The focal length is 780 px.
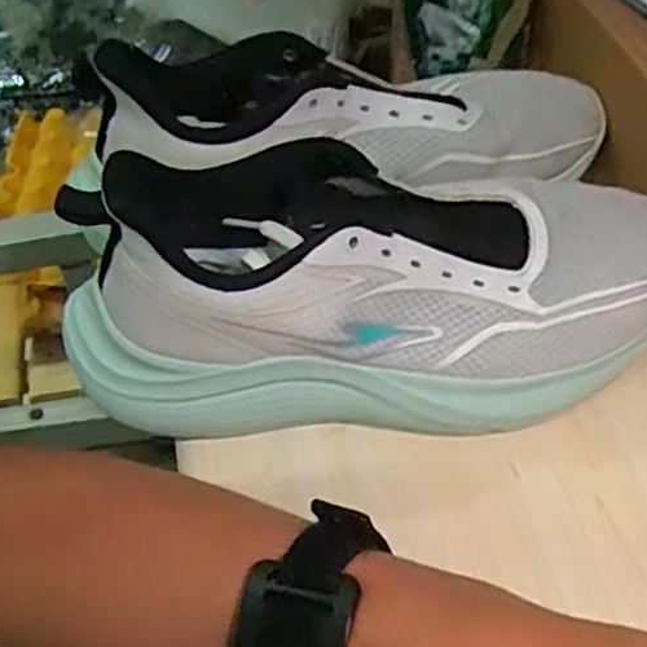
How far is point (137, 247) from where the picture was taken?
302 millimetres

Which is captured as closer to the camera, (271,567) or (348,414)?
(271,567)

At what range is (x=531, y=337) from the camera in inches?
13.65

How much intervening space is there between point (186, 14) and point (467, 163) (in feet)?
2.40

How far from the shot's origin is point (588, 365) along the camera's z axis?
0.35 m

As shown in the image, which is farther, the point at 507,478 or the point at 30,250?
the point at 30,250

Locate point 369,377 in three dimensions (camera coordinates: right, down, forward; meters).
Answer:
(0.019, 0.023, 0.338)

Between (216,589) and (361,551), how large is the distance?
5.0 centimetres

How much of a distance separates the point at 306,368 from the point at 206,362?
4.3 cm

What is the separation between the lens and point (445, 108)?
0.40m

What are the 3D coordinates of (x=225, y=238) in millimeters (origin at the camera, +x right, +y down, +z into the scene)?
(-46, -39, 362)

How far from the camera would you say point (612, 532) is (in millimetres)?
342

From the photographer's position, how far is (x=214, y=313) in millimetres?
306

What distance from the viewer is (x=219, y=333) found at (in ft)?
1.03

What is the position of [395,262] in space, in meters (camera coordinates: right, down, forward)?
(0.029, -0.025, 0.327)

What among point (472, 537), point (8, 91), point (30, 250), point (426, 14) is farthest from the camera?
point (8, 91)

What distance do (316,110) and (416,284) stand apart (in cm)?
9.8

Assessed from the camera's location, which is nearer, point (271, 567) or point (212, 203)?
point (271, 567)

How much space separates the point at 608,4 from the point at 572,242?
171 millimetres

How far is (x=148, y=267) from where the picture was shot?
304 mm

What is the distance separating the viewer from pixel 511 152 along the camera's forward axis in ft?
1.33

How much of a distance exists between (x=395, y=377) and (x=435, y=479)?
0.05m

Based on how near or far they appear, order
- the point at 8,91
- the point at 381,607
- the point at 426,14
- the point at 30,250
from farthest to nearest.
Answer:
the point at 8,91 > the point at 426,14 > the point at 30,250 > the point at 381,607
